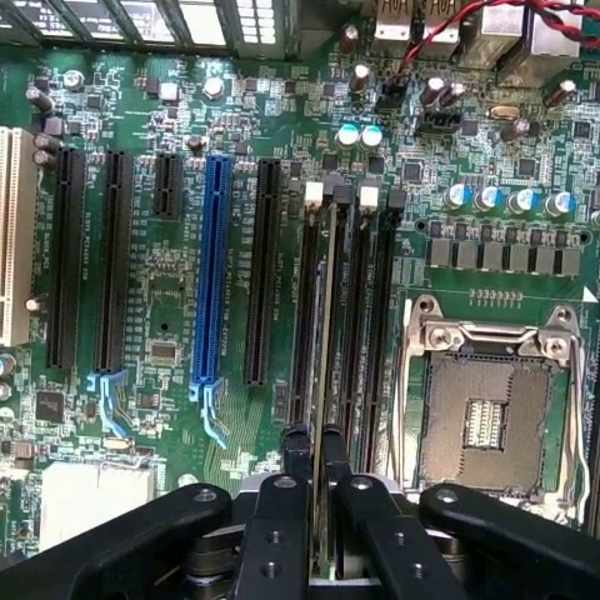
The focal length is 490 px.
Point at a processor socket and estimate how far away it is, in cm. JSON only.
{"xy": [486, 405], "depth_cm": 20.2}
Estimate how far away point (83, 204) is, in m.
0.205
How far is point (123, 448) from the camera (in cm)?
20.7
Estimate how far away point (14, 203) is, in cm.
19.1
